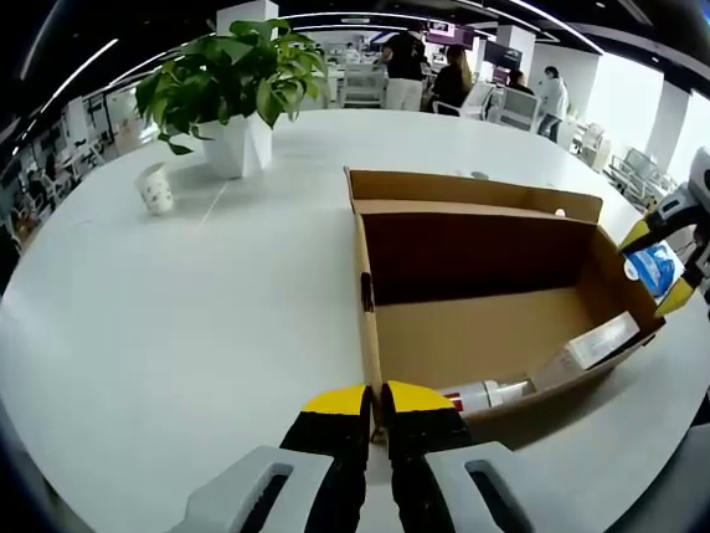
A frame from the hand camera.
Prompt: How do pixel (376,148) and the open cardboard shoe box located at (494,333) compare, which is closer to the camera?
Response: The open cardboard shoe box located at (494,333) is nearer the lens.

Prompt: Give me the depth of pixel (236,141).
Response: The camera is 38.8 centimetres from pixel (236,141).

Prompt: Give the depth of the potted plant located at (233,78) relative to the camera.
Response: Depth: 29.0 centimetres.

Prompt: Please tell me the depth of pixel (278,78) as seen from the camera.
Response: 36.3 centimetres from the camera.

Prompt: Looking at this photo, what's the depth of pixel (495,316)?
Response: 23.1 centimetres or so.

